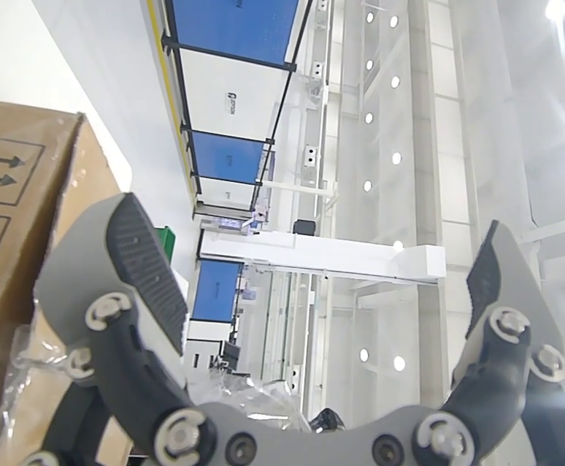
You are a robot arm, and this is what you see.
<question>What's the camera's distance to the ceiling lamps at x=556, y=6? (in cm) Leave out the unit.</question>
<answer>360.7</answer>
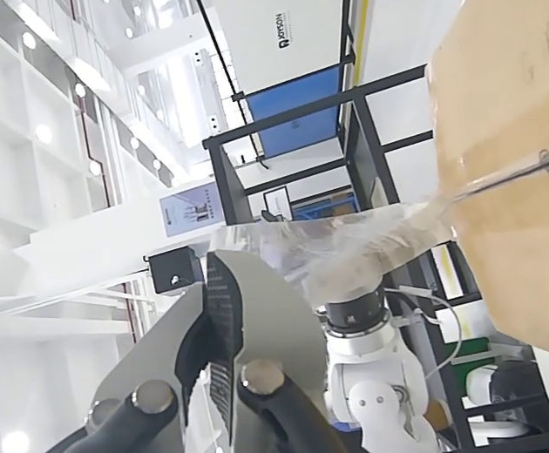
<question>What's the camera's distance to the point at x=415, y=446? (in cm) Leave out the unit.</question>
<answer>42.9</answer>
